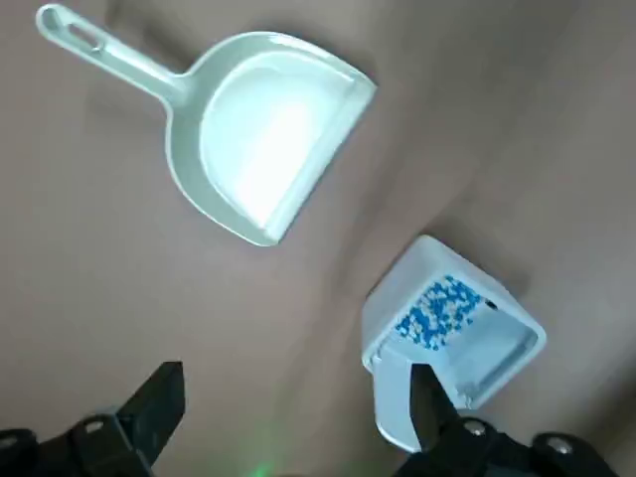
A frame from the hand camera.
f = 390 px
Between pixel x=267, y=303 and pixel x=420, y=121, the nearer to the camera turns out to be pixel x=420, y=121.
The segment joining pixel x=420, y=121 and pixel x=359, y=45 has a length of 108 mm.
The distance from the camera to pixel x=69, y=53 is 434 mm.
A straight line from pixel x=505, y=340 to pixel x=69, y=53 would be 600 mm long.
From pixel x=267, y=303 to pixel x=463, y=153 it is 318 mm.
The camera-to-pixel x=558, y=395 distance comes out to 569 mm.
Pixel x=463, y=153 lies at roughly 452 mm from the camera.
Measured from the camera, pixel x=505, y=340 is 447 mm away.
